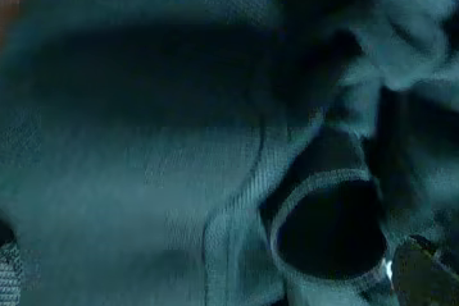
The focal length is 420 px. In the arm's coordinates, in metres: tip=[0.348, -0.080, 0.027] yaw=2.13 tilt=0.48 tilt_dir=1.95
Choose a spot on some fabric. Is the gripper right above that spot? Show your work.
Fabric: pixel (280, 99)
Where the gripper would land: (171, 207)
Offset right in the picture ≈ 0.032 m
Offset up in the picture ≈ 0.025 m
Picture right, in the arm's axes = (cos(yaw), sin(yaw)) = (cos(2.13), sin(2.13)) = (-0.531, 0.848)
Picture up, in the arm's axes = (-sin(yaw), cos(yaw)) = (-0.848, -0.531)
Move = offset right · picture right + offset up · picture up = 0.032 · (-0.531, 0.848) + 0.025 · (-0.848, -0.531) = (-0.038, 0.014) m
New position = tip + move = (0.348, -0.080) + (-0.038, 0.014) = (0.310, -0.066) m
Distance to move = √((-0.038)² + 0.014²) = 0.040 m
Lined up (within 0.02 m)? 0.040 ≥ 0.02, so no
